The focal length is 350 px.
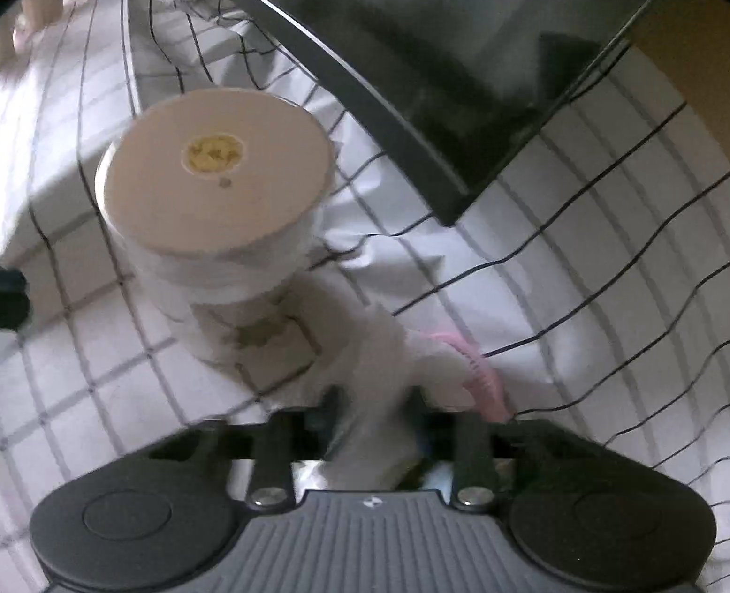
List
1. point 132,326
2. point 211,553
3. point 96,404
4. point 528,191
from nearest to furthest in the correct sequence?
point 211,553 < point 96,404 < point 132,326 < point 528,191

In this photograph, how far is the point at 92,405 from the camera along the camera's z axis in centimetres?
12.0

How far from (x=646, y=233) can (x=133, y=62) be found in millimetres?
328

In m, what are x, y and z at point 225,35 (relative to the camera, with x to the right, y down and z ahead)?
(-0.122, -0.227, 0.221)

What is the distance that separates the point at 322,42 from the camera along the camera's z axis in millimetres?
121

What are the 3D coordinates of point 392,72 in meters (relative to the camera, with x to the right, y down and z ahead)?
(0.009, -0.081, 0.107)

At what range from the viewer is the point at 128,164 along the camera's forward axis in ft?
0.22

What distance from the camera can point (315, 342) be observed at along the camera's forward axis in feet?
0.55

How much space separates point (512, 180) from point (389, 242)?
0.259 feet

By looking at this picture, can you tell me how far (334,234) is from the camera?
187 millimetres

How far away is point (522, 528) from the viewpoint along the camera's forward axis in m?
0.04

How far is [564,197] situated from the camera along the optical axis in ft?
0.52

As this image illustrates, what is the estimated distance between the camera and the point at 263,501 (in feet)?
0.17

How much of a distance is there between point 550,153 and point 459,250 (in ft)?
0.25

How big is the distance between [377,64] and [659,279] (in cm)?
17.8

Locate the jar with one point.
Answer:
(218, 200)

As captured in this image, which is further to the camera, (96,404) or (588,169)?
(588,169)

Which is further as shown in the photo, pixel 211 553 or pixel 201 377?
pixel 201 377
